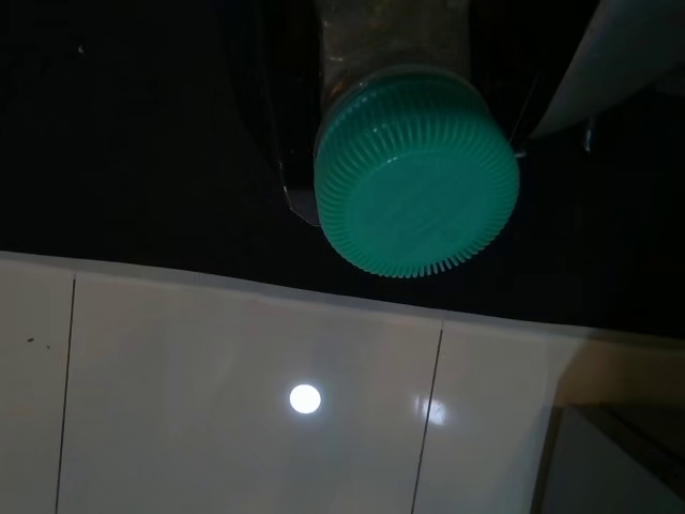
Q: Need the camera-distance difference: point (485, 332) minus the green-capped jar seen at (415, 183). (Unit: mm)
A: 426
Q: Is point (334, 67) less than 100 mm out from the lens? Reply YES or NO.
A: YES.
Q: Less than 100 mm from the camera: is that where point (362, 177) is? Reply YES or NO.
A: YES.
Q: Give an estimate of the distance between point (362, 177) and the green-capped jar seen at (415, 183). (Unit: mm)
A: 8
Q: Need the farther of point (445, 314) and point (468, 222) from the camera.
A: point (445, 314)
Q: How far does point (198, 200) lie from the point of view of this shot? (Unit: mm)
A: 475
